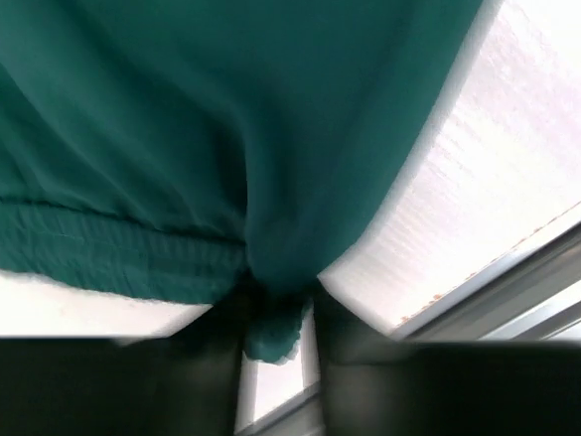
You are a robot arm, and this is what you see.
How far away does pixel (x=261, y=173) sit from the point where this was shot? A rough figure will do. ~0.13 meters
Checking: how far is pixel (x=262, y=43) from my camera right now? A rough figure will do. ~0.11 meters
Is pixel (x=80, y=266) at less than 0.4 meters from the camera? Yes
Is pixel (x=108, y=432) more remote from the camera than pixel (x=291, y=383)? No
